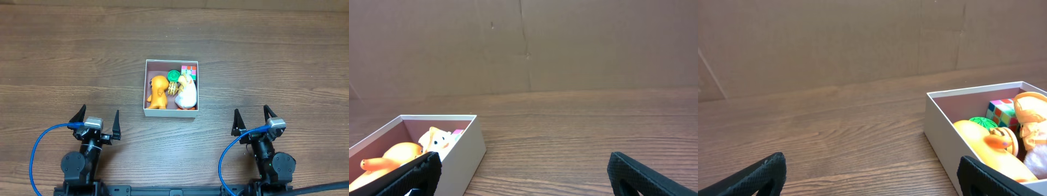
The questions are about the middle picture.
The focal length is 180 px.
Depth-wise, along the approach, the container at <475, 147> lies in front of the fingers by 195 millimeters.
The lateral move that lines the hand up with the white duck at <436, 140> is 147 millimeters left.
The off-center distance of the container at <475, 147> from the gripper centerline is 89 millimeters left.
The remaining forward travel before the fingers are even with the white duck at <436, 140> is 170 millimeters.
